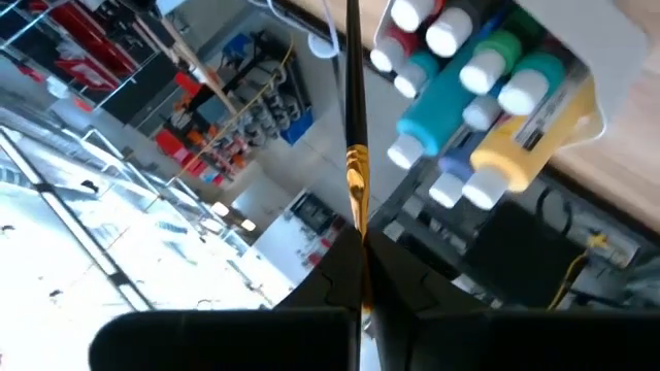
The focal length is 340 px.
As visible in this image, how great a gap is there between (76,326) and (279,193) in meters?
2.632

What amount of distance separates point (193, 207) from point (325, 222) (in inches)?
70.34

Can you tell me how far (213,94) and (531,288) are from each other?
2576 mm

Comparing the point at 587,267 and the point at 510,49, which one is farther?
the point at 587,267

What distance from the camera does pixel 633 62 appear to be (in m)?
0.245

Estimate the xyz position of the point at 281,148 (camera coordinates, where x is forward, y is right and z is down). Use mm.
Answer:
(4805, -743, -569)

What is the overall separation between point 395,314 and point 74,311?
362.6 cm

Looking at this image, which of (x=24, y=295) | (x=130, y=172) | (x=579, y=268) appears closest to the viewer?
(x=579, y=268)

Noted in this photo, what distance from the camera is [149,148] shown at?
14.634 ft

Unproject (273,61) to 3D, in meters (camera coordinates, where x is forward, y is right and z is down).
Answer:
(2.936, -0.520, -1.122)

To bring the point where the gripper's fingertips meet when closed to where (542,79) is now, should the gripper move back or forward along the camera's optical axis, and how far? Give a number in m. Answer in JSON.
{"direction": "forward", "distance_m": 0.129}

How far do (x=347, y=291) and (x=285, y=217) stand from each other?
4.625 m

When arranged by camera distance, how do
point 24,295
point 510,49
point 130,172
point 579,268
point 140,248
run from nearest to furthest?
point 510,49
point 579,268
point 24,295
point 140,248
point 130,172

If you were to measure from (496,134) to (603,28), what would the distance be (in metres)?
0.101

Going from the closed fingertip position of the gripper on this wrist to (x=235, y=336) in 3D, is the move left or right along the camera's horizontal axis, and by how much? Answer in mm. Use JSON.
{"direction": "left", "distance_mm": 20}

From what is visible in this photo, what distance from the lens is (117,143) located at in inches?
175.09

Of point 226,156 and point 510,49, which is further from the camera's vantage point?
point 226,156

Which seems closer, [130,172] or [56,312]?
[56,312]

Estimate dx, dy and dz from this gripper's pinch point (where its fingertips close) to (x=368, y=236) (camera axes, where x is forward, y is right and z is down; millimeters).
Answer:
(-12, 0, -5)

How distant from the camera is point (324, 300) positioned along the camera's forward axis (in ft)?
0.204

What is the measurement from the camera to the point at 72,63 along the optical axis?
4.020 metres

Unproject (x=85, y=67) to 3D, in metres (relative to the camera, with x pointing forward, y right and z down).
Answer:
(4.126, -3.096, -1.513)

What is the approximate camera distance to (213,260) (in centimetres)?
402.4

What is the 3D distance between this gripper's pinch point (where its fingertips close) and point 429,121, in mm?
222

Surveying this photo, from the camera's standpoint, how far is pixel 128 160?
4431 mm

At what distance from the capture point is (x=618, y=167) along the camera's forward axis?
1.174ft

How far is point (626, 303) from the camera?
2.260 meters
